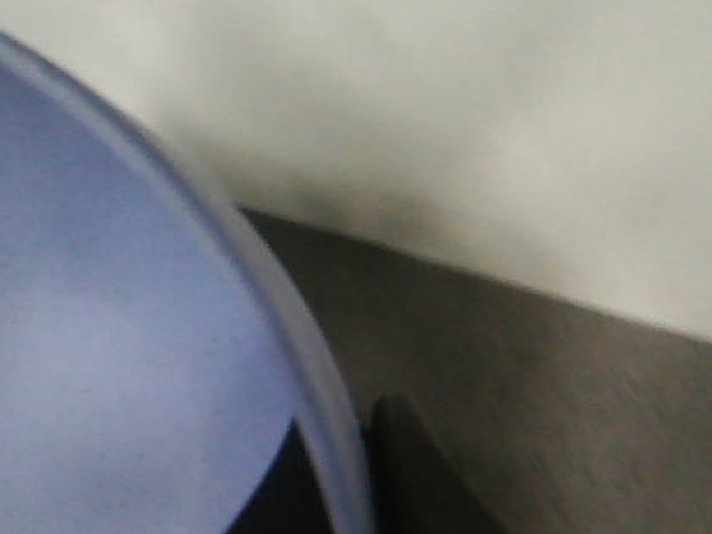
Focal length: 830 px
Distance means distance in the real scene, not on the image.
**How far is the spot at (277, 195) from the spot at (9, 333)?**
29.8 cm

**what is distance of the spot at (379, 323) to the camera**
43.7 cm

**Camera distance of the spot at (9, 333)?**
16.1 cm

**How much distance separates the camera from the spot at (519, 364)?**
41.5 cm

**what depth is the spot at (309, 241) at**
47.6 cm

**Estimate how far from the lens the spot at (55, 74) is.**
10.1 cm

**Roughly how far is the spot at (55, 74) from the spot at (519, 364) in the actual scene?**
34.2 cm

